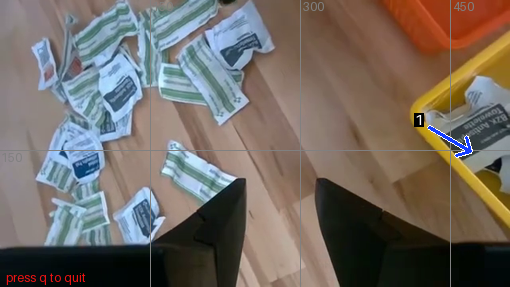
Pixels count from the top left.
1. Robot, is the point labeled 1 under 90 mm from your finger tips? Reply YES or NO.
NO
